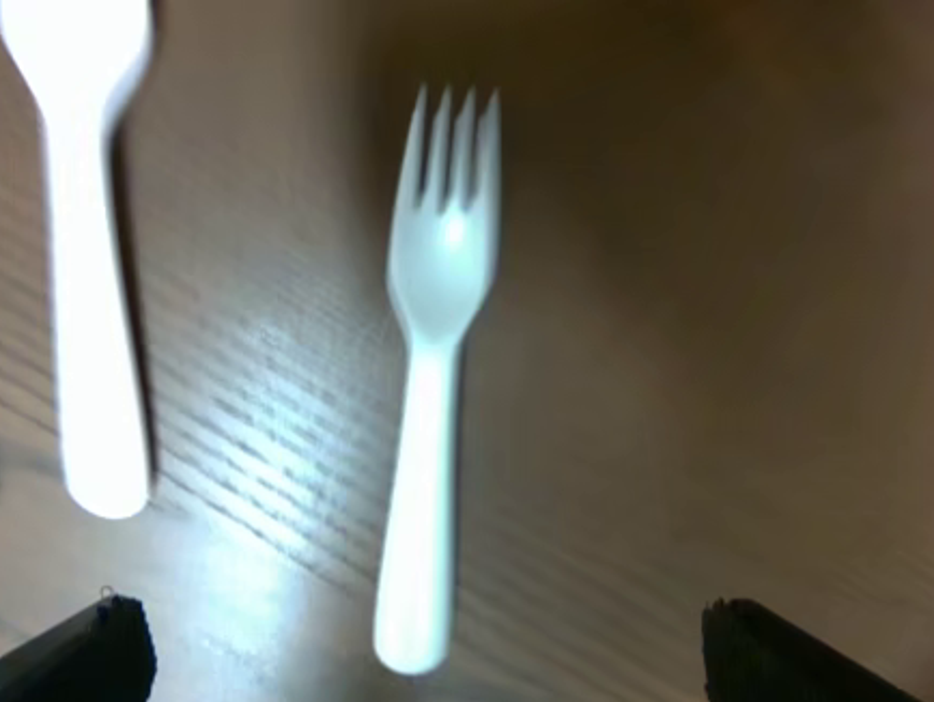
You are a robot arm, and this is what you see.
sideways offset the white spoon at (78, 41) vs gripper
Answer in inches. left: 3.2
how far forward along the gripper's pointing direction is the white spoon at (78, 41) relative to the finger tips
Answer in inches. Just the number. 4.5
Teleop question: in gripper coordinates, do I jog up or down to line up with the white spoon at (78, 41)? up
